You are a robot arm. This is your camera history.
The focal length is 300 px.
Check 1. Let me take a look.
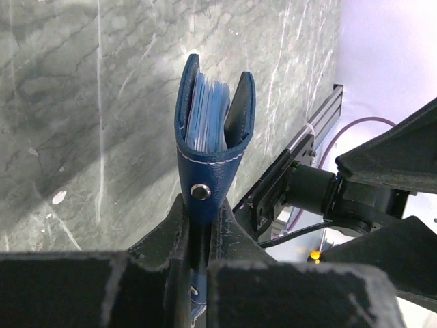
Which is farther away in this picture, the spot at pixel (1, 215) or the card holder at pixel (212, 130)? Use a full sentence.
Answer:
Ranking the spot at pixel (1, 215) and the card holder at pixel (212, 130) by depth, the farther comes out as the spot at pixel (1, 215).
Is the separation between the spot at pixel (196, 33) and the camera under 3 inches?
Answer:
No
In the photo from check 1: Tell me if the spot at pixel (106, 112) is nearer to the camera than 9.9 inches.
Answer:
Yes
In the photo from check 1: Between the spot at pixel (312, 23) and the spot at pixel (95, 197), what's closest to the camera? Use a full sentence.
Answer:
Of the spot at pixel (312, 23) and the spot at pixel (95, 197), the lower depth value goes to the spot at pixel (95, 197).
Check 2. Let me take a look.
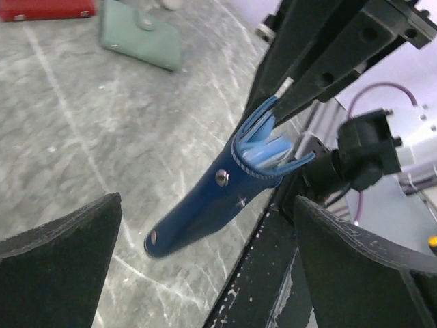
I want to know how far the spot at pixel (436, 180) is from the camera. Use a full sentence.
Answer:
The photo places the spot at pixel (436, 180) at a depth of 25.3 inches.
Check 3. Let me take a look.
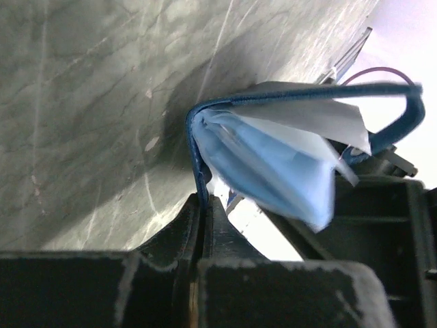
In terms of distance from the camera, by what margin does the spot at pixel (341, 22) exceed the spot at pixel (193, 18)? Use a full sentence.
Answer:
The spot at pixel (341, 22) is more remote from the camera than the spot at pixel (193, 18) by 7.9 inches.
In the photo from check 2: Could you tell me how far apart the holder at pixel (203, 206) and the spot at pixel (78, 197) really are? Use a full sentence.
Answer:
The holder at pixel (203, 206) and the spot at pixel (78, 197) sit about 6.8 inches from each other.
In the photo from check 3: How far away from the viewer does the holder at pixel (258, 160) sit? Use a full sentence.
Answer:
Relative to the camera, the holder at pixel (258, 160) sits at a depth of 5.1 inches.
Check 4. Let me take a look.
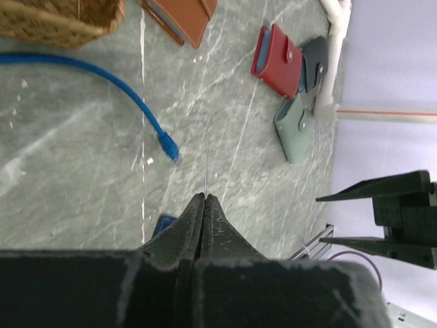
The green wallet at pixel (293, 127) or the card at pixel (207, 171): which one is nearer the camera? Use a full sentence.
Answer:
Between the card at pixel (207, 171) and the green wallet at pixel (293, 127), the nearer to the camera turns out to be the card.
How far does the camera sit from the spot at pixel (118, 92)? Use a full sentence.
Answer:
The distance between the lens and the spot at pixel (118, 92) is 10.3 inches.
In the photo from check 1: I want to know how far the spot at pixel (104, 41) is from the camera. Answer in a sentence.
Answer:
The camera's distance to the spot at pixel (104, 41) comes out to 6.1 inches.
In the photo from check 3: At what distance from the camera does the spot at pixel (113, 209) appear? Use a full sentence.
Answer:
From the lens, the spot at pixel (113, 209) is about 5.4 inches away.
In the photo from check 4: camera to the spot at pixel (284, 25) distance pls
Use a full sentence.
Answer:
The spot at pixel (284, 25) has a depth from the camera of 18.1 inches.
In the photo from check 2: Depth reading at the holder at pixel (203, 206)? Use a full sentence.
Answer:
The depth at the holder at pixel (203, 206) is 6.1 inches.
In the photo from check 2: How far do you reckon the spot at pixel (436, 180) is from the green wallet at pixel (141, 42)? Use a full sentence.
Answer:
The spot at pixel (436, 180) and the green wallet at pixel (141, 42) are 26.2 inches apart.
